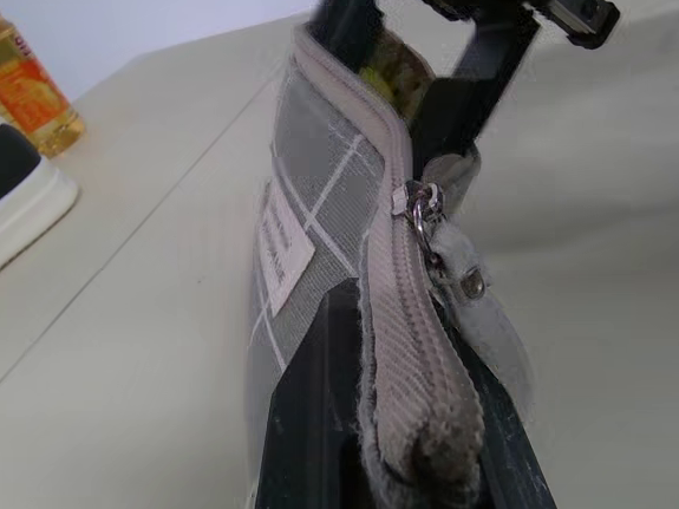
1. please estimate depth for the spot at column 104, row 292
It's roughly 27.2 centimeters from the lens.
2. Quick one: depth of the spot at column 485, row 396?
That's 6.4 centimeters.
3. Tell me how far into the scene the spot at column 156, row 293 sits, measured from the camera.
Close to 25.5 centimeters.
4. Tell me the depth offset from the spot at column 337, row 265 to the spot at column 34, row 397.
by 11.7 centimeters
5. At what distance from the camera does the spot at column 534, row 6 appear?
The spot at column 534, row 6 sits about 12.9 centimeters away.
